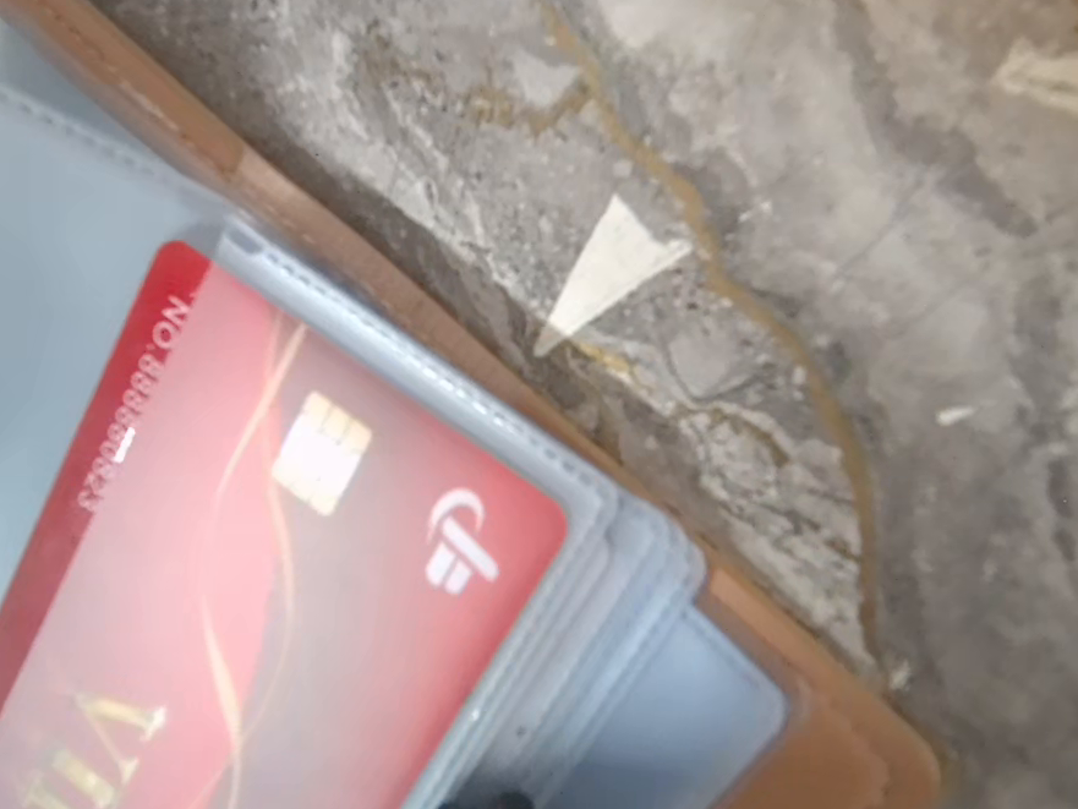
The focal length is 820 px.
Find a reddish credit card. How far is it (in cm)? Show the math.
Pixel: (286, 558)
Endpoints: (24, 553), (409, 790)
Apparent size = √((409 − 24)² + (790 − 553)²) = 452 px
Real size ≈ 5.3 cm
Depth = focal length × real size / apparent size = 820 × 5.3 / 452 = 9.6 cm
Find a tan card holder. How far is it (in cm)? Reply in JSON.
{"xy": [833, 793], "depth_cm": 9.0}
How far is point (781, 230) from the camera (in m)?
0.087
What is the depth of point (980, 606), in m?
0.085
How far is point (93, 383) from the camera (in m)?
0.106
